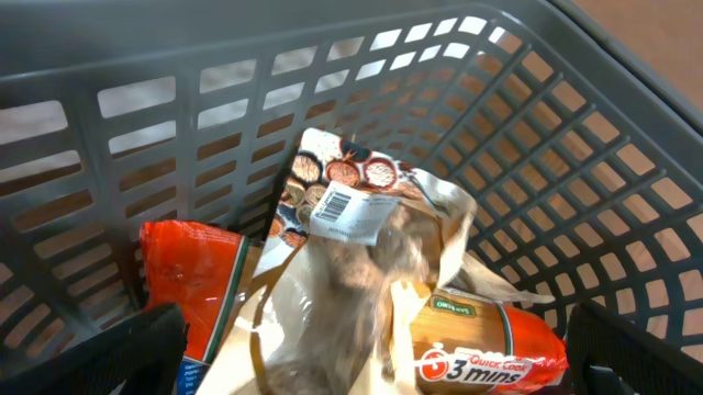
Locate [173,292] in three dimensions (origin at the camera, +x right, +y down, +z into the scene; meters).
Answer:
(-0.097, 0.050, 0.189)

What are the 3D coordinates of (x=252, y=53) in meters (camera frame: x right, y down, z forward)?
(-0.042, -0.059, 0.146)

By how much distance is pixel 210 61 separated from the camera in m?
0.134

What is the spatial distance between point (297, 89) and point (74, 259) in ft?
0.428

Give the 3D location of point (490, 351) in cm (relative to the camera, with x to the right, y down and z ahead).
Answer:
(8.4, 9.5, 21.9)

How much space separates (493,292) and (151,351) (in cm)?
25.1

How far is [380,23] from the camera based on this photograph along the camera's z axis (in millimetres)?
201

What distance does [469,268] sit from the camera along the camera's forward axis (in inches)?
11.03

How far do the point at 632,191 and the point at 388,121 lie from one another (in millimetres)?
187

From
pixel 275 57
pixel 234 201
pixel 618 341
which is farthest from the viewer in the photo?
pixel 234 201

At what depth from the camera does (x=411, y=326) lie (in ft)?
0.680

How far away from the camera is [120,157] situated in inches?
5.33

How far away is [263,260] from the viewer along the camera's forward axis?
212 mm

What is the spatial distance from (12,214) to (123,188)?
3.6cm

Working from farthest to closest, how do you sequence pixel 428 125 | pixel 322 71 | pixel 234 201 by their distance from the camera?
1. pixel 428 125
2. pixel 234 201
3. pixel 322 71

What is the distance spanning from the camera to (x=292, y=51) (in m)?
0.164

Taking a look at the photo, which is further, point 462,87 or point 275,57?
point 462,87

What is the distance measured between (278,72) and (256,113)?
0.024 m

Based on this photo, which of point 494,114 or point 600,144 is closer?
point 600,144

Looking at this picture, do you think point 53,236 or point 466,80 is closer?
point 53,236

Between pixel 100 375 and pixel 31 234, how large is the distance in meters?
0.095

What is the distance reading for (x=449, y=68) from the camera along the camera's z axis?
0.277 meters

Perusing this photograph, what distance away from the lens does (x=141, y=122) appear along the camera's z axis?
13.1 cm
